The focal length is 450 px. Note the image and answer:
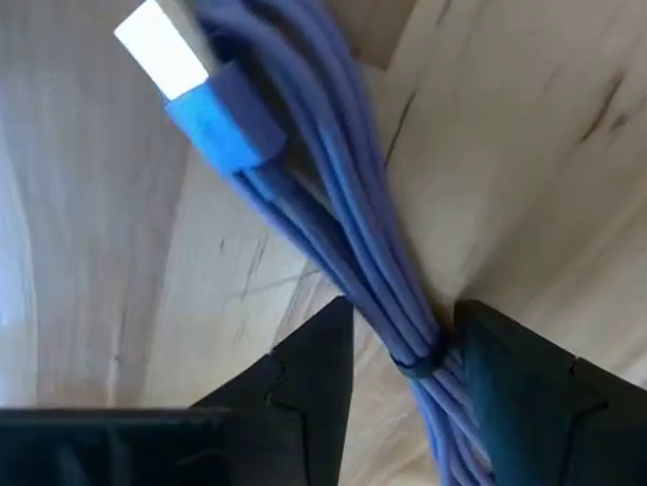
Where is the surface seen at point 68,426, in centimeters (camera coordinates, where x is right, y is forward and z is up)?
(-2.0, 3.7, -1.5)

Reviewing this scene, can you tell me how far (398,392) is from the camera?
0.117 m

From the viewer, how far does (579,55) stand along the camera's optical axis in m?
0.070

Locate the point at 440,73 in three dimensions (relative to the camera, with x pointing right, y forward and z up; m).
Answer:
(0.020, 0.076, 0.029)

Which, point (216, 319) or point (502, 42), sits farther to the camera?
point (216, 319)

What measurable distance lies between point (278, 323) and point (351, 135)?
5.3 cm

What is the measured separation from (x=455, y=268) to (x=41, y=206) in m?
0.095

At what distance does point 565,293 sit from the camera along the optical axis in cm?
9.2

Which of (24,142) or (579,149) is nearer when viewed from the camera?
(579,149)

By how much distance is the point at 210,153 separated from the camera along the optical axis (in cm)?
8.3

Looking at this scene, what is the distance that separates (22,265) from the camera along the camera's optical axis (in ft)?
0.397

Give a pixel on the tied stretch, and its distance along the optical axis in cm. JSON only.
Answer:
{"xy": [398, 357], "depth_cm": 10.3}

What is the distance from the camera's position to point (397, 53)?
76 mm

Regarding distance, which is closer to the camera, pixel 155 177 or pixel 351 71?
pixel 351 71

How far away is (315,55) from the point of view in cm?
7.8

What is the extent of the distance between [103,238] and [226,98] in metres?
0.055

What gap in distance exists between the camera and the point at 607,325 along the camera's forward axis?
93 millimetres

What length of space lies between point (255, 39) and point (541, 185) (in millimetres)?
58
